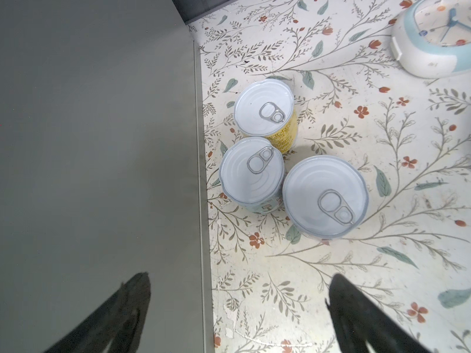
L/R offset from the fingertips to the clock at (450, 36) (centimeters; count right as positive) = +24.2
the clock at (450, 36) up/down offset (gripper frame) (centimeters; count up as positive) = +11.5
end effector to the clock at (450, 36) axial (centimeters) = 20.0
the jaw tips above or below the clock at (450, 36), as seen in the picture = below
